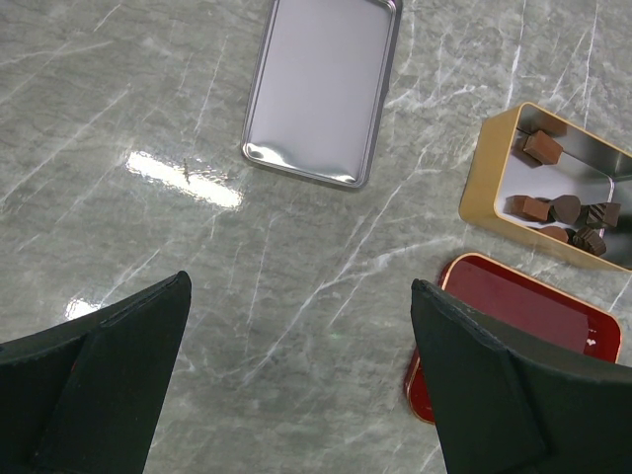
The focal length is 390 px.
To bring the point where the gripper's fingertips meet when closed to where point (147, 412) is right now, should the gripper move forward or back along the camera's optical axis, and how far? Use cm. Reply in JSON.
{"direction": "back", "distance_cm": 3.5}

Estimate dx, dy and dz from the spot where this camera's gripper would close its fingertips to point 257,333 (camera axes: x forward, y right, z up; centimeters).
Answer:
(18.7, -4.4, -6.4)

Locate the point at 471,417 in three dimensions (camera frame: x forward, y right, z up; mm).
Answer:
(91, 37, -42)

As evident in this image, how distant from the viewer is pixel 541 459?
67mm

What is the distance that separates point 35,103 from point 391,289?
335 mm

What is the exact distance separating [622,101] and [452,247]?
0.955ft

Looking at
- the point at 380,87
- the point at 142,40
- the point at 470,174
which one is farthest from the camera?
the point at 470,174

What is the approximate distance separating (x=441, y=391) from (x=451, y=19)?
401 mm

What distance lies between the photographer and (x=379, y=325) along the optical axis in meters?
0.37

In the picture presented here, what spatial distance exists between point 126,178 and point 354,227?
198mm

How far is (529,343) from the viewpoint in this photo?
0.09m

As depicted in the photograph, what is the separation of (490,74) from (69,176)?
40.9 cm

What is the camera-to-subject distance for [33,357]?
0.07 metres

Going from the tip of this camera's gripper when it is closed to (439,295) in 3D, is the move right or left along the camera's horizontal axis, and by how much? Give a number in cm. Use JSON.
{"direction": "right", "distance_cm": 4.5}

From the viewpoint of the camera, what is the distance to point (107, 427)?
9.2cm

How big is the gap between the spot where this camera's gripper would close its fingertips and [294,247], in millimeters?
197

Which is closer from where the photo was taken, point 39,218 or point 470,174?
point 39,218

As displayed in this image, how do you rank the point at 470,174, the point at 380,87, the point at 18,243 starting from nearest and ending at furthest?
the point at 18,243 < the point at 380,87 < the point at 470,174

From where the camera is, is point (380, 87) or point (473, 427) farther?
point (380, 87)

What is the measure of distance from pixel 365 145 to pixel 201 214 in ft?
0.53

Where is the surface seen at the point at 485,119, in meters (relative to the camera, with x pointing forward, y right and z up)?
(0.401, 0.179, 0.125)

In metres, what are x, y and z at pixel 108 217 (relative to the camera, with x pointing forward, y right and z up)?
(0.305, -0.164, 0.017)

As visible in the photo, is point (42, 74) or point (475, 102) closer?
point (42, 74)

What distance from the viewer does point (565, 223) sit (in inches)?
16.10

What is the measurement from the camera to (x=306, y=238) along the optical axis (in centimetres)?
34.9

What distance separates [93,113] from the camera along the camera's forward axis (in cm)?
30.2

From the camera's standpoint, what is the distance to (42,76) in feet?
0.96
